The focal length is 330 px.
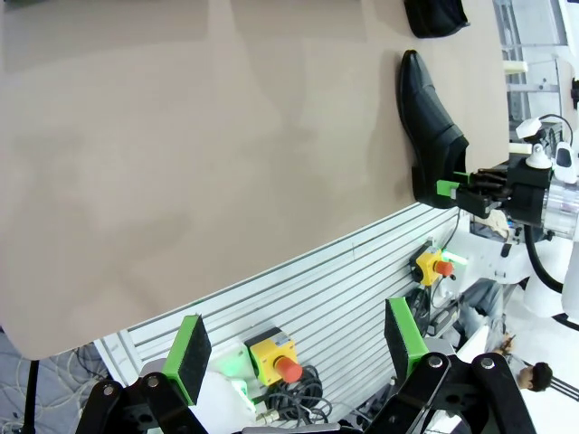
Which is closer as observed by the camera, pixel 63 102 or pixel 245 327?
pixel 63 102

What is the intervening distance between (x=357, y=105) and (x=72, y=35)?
37.4 centimetres

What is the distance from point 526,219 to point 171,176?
46.1 cm

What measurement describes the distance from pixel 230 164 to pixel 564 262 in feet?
2.625

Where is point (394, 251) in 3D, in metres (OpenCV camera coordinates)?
(0.254, 0.073, 0.787)

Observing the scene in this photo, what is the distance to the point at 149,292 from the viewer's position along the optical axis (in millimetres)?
322

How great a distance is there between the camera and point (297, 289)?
0.628m

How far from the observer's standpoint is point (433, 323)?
0.945m

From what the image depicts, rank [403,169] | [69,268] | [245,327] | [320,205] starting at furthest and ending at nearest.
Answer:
[245,327] → [403,169] → [320,205] → [69,268]

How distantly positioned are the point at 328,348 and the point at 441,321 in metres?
0.476

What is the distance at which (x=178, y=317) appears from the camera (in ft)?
1.631

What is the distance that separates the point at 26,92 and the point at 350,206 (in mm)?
428

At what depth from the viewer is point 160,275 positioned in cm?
32.6

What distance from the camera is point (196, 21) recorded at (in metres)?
0.293

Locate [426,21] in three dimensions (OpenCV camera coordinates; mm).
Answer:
(232, -349, 460)

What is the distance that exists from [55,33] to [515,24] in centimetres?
472.7

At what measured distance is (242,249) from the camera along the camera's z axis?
1.247ft

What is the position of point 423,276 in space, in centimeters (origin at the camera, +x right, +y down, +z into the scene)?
(34.6, 14.2, 81.3)

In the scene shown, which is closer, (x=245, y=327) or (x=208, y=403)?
(x=208, y=403)

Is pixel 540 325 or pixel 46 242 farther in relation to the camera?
pixel 540 325

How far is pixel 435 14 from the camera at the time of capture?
43.9cm

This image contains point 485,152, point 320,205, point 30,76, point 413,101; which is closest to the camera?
point 30,76

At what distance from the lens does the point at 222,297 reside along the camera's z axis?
0.535 m
